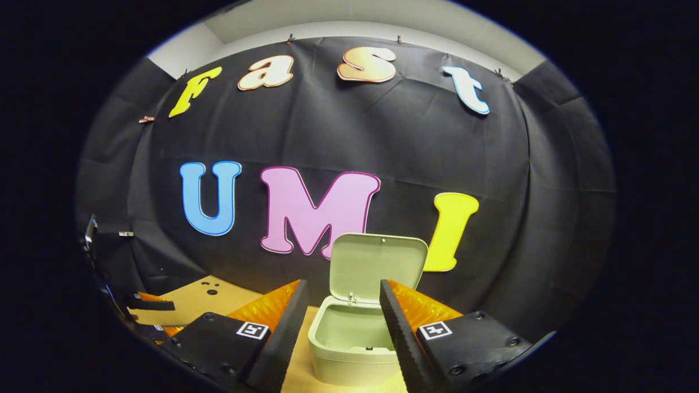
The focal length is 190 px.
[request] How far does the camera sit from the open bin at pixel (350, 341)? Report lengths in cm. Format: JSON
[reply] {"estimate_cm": 36.1}
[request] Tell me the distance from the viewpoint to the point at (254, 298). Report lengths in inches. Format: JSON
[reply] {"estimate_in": 23.3}
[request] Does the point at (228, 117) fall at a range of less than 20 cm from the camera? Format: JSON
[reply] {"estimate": false}
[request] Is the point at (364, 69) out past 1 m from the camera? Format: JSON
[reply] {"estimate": false}
